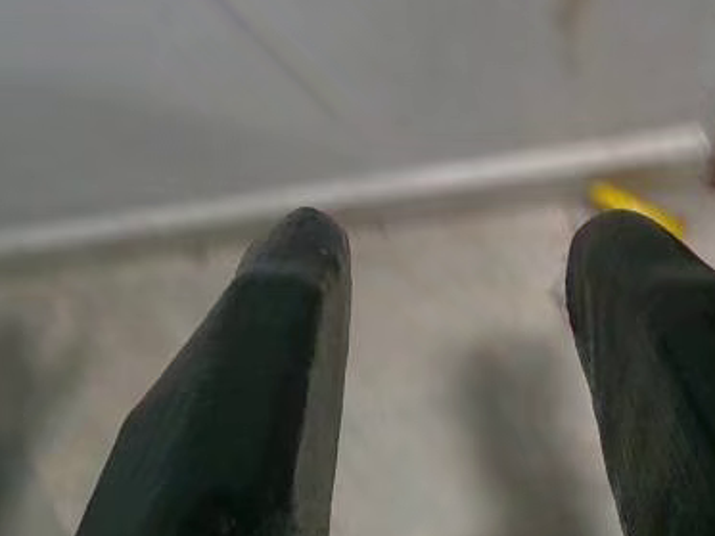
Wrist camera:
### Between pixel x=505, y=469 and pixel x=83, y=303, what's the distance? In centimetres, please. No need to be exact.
approx 50 cm

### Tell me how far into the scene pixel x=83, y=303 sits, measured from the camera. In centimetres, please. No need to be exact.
88 cm or so.

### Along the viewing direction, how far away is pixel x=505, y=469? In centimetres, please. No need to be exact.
68 cm, roughly.

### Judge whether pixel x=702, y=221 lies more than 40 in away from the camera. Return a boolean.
False

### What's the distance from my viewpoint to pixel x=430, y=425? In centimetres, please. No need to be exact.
Its depth is about 71 cm.

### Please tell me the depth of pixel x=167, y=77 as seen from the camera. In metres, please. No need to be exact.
About 0.50 m from the camera.

